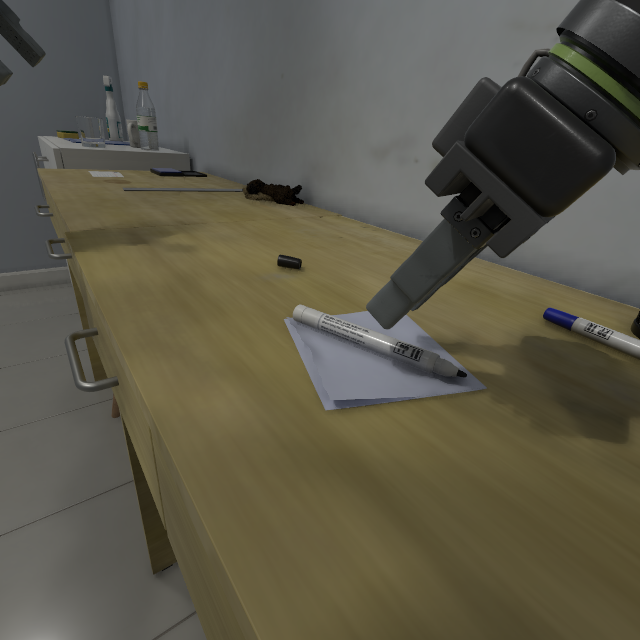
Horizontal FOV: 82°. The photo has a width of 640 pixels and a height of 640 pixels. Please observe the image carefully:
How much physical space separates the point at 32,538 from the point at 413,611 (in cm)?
110.0

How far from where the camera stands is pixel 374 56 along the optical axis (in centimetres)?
62.5

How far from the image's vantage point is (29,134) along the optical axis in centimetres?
184.8

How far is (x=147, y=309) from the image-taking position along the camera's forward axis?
11.99 inches

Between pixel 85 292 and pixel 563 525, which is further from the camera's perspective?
pixel 85 292

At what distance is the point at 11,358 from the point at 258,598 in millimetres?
1828

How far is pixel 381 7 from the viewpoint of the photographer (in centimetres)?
59.5

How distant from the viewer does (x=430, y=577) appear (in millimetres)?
132

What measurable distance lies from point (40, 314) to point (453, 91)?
6.775ft

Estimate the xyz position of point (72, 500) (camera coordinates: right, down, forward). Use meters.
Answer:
(-0.641, 0.467, 0.953)

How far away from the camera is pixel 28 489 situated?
38.24 inches

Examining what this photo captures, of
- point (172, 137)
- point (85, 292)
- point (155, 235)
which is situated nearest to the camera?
point (85, 292)

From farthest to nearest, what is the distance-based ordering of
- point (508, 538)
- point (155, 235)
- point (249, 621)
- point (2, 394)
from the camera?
point (2, 394)
point (155, 235)
point (508, 538)
point (249, 621)

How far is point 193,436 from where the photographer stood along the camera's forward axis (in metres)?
0.18

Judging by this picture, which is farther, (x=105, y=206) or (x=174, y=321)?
(x=105, y=206)

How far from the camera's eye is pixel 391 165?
2.113 ft

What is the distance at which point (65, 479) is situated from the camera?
1007mm

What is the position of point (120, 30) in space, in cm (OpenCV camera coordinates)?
(-96.1, -139.5, 177.5)

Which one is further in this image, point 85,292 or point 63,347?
point 63,347

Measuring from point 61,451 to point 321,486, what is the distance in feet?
4.08

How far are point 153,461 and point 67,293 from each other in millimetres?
2249

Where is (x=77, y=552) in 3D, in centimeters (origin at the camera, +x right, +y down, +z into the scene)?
(-55.3, 53.0, 84.0)

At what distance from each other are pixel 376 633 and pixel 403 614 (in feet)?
0.04
